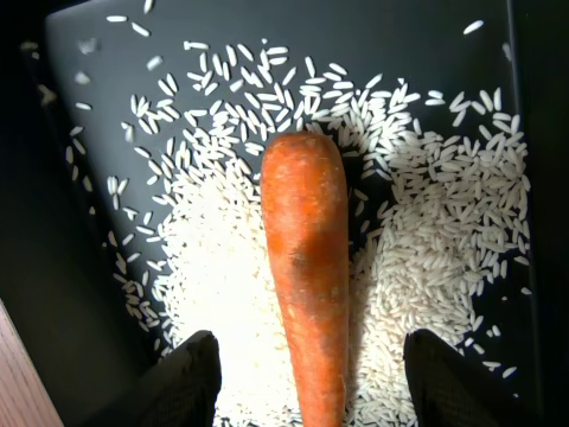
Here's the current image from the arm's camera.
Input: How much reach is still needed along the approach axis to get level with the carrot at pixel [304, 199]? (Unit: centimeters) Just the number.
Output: 3.7
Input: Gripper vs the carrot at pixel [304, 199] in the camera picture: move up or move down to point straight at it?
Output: up
